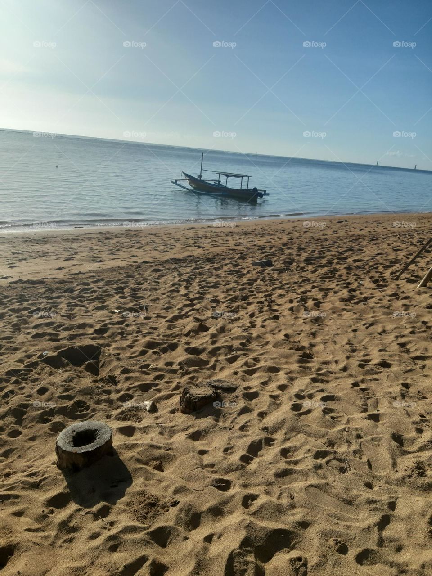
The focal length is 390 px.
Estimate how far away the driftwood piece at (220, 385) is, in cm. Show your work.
Endpoints: (206, 383), (238, 387)
Real span ≈ 37.3 cm
Span in the image = sqrt((238 - 206)^2 + (387 - 383)^2) = 32 px
Depth = focal length * real span / span in the image = 390 * 37.3 / 32 = 454.6 cm
